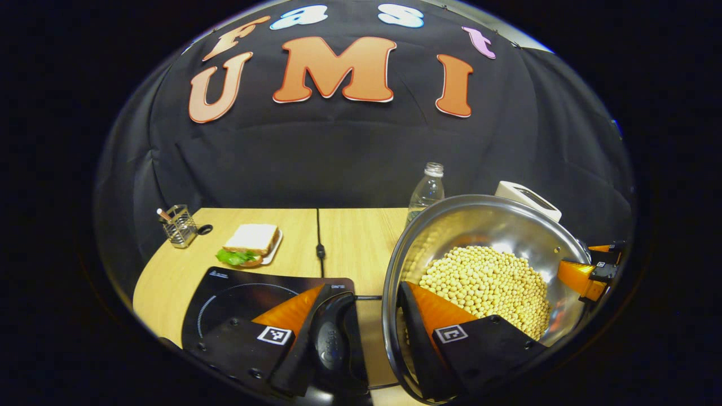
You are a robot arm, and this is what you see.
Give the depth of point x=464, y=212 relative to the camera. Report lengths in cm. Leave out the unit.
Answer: 19
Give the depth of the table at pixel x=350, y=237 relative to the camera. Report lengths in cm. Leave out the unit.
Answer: 44
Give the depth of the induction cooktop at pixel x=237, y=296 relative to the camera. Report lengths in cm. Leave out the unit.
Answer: 20
